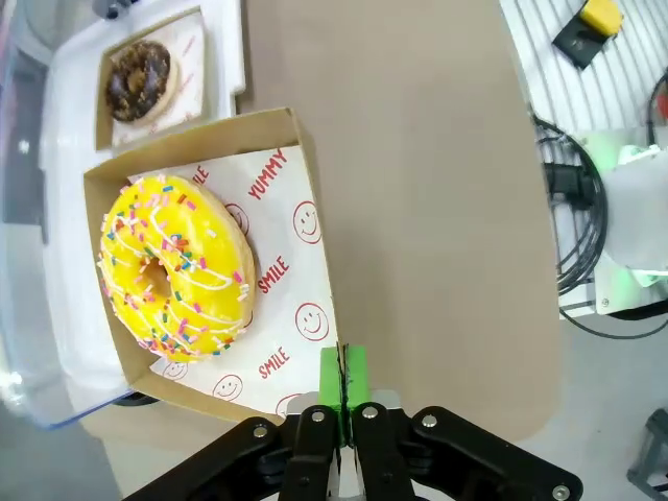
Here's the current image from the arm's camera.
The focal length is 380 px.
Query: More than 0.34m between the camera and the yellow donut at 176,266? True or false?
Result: false
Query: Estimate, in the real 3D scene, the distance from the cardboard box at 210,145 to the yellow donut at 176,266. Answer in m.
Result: 0.061
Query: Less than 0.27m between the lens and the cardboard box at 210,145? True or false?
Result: true
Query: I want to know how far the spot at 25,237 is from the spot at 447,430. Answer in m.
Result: 0.489
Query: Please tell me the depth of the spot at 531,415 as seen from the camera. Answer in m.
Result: 0.301
